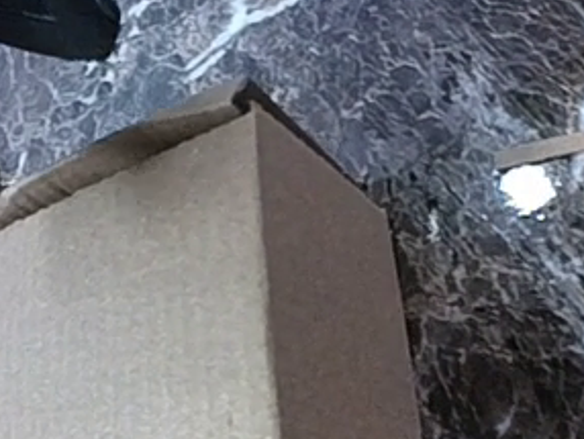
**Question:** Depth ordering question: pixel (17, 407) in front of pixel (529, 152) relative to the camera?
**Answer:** Yes.

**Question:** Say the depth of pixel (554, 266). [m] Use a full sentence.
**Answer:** The image puts pixel (554, 266) at a depth of 0.143 meters.

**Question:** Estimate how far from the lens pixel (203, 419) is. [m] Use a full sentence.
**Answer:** Pixel (203, 419) is at a depth of 0.104 meters.

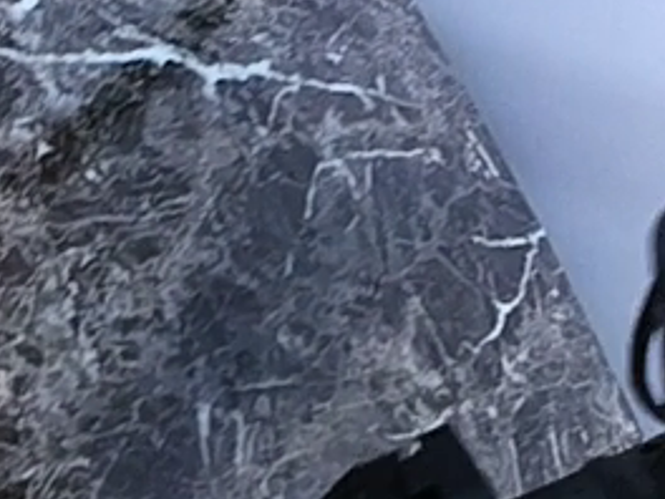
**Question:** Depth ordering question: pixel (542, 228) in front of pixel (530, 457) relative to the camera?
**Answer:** No.

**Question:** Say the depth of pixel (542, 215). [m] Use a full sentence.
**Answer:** The image puts pixel (542, 215) at a depth of 0.683 meters.

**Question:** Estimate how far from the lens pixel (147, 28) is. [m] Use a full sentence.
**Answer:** Pixel (147, 28) is at a depth of 0.372 meters.

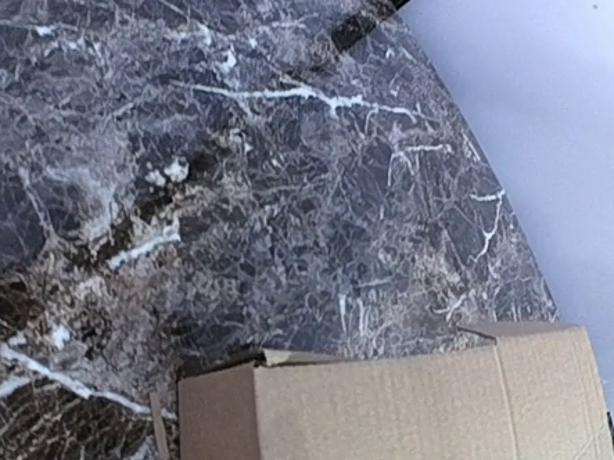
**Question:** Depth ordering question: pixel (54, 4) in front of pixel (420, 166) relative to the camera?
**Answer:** Yes.

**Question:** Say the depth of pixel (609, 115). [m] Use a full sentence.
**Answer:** The image puts pixel (609, 115) at a depth of 0.525 meters.

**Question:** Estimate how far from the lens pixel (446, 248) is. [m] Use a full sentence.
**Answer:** Pixel (446, 248) is at a depth of 0.409 meters.

